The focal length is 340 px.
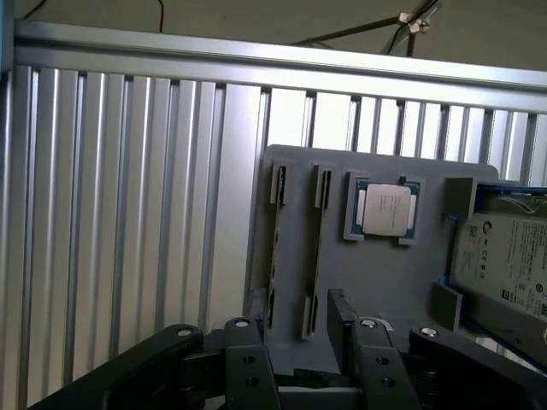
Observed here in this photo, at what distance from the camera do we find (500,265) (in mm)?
234

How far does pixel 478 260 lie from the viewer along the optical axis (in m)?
0.26

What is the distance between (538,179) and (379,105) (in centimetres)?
16.5

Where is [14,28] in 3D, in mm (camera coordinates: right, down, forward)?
(-221, -155, 286)

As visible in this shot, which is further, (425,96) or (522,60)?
(522,60)

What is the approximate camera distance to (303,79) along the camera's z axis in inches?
11.76

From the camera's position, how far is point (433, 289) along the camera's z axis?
29.9 cm

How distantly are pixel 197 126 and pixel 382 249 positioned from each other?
19.8 centimetres

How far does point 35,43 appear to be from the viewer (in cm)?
29.2

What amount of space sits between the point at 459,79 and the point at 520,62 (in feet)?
4.15

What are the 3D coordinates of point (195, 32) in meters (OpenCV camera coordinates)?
(-0.291, -0.664, 1.257)

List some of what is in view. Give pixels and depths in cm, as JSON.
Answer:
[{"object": "hard drive", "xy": [504, 256], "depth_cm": 23.1}, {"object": "slatted table", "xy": [128, 213], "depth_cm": 30.4}, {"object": "processor", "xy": [385, 209], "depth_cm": 28.2}]

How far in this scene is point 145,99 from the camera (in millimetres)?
298

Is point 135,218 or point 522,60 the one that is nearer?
point 135,218

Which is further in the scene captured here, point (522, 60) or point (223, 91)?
point (522, 60)

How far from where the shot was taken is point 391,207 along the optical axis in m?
0.28

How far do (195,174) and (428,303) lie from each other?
0.24m

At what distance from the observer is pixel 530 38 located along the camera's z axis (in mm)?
1225
